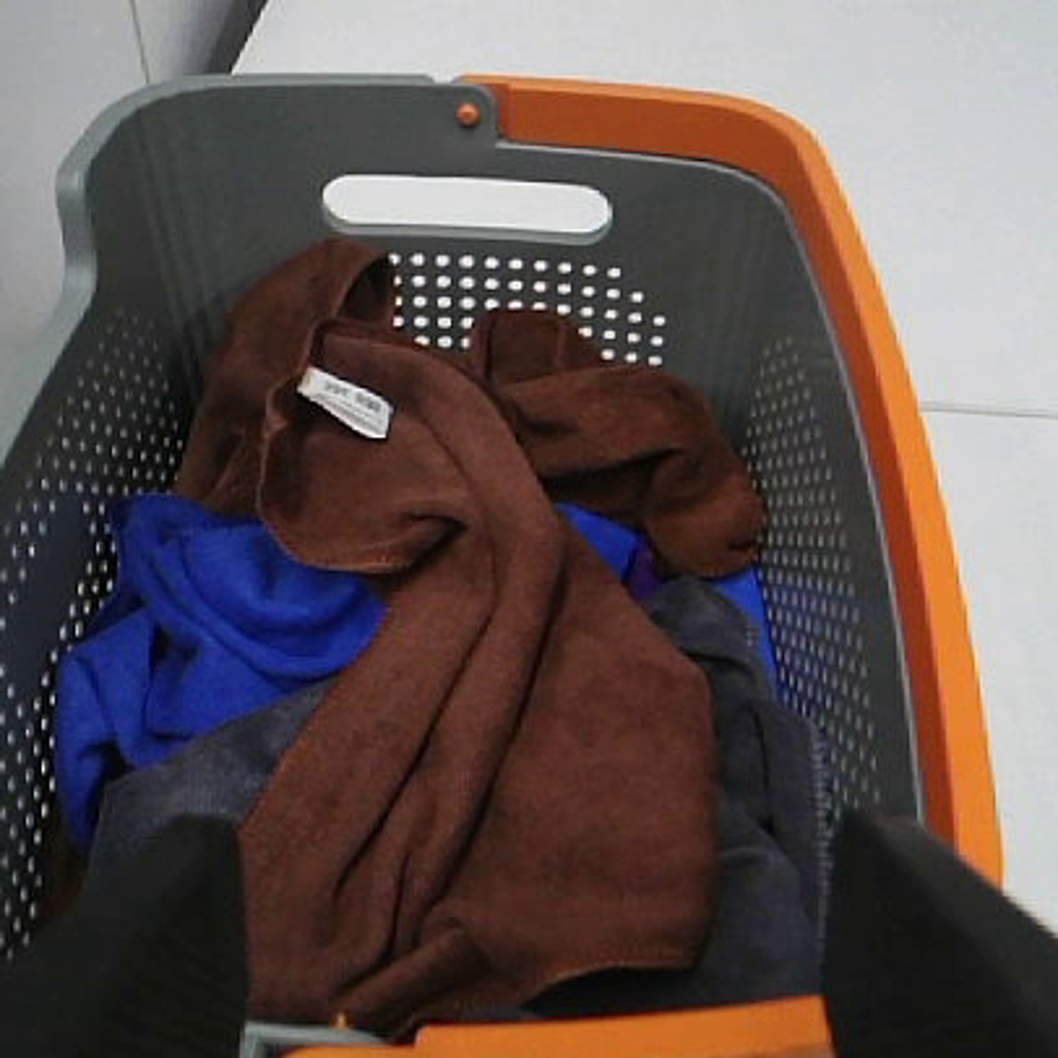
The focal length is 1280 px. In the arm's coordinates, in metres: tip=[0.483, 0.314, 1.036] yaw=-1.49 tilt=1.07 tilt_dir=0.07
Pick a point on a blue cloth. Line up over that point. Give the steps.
Blue cloth: at (212, 629)
Where the gripper would land: below the picture
Gap right in the picture ≈ -0.098 m
Gap up in the picture ≈ 0.213 m
Picture right, in the arm's axes = (cos(yaw), sin(yaw)) = (cos(-1.49), sin(-1.49)) = (0.081, -0.997)
Picture up, in the arm's axes = (-sin(yaw), cos(yaw)) = (0.997, 0.081)
Move = gap right × picture right + gap up × picture up = -0.098 × (0.081, -0.997) + 0.213 × (0.997, 0.081) = (0.204, 0.115) m
Target = tip + move = (0.483, 0.314) + (0.204, 0.115) = (0.687, 0.429) m
Distance to move = √(0.204² + 0.115²) = 0.234 m
Lined up already (within 0.02 m)? 0.234 ≥ 0.02, so no
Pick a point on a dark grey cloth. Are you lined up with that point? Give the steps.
Dark grey cloth: at (759, 785)
Where the gripper would land: below the picture
Gap right in the picture ≈ 0.078 m
Gap up in the picture ≈ 0.151 m
Picture right, in the arm's axes = (cos(yaw), sin(yaw)) = (cos(-1.49), sin(-1.49)) = (0.081, -0.997)
Picture up, in the arm's axes = (-sin(yaw), cos(yaw)) = (0.997, 0.081)
Move = gap right × picture right + gap up × picture up = 0.078 × (0.081, -0.997) + 0.151 × (0.997, 0.081) = (0.157, -0.066) m
Target = tip + move = (0.483, 0.314) + (0.157, -0.066) = (0.640, 0.248) m
Distance to move = √(0.157² + (-0.066)²) = 0.170 m
Lined up (within 0.02 m)? 0.170 ≥ 0.02, so no
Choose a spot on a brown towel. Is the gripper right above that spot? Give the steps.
Brown towel: at (488, 707)
Where the gripper would land: below the picture
Gap right in the picture ≈ -0.005 m
Gap up in the picture ≈ 0.169 m
Picture right, in the arm's axes = (cos(yaw), sin(yaw)) = (cos(-1.49), sin(-1.49)) = (0.081, -0.997)
Picture up, in the arm's axes = (-sin(yaw), cos(yaw)) = (0.997, 0.081)
Move = gap right × picture right + gap up × picture up = -0.005 × (0.081, -0.997) + 0.169 × (0.997, 0.081) = (0.168, 0.019) m
Target = tip + move = (0.483, 0.314) + (0.168, 0.019) = (0.651, 0.333) m
Distance to move = √(0.168² + 0.019²) = 0.169 m
Lined up (within 0.02 m)? 0.169 ≥ 0.02, so no
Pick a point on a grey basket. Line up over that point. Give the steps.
Grey basket: at (45, 522)
Where the gripper would land: below the picture
Gap right in the picture ≈ -0.150 m
Gap up in the picture ≈ 0.231 m
Picture right, in the arm's axes = (cos(yaw), sin(yaw)) = (cos(-1.49), sin(-1.49)) = (0.081, -0.997)
Picture up, in the arm's axes = (-sin(yaw), cos(yaw)) = (0.997, 0.081)
Move = gap right × picture right + gap up × picture up = -0.150 × (0.081, -0.997) + 0.231 × (0.997, 0.081) = (0.218, 0.168) m
Target = tip + move = (0.483, 0.314) + (0.218, 0.168) = (0.701, 0.482) m
Distance to move = √(0.218² + 0.168²) = 0.275 m
Lined up already (within 0.02 m)? 0.275 ≥ 0.02, so no
